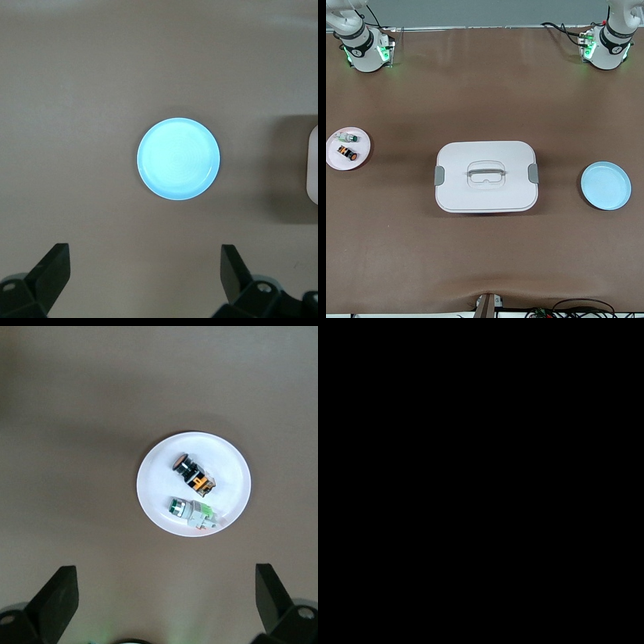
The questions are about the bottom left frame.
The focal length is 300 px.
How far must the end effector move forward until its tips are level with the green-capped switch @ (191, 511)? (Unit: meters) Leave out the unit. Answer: 0.321
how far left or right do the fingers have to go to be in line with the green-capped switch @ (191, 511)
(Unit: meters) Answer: right 0.023
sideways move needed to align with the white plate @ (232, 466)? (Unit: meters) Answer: right 0.088
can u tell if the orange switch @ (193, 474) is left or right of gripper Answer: right
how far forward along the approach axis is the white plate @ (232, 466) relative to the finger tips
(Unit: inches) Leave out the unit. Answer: 12.9
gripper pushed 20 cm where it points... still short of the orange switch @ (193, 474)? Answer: yes
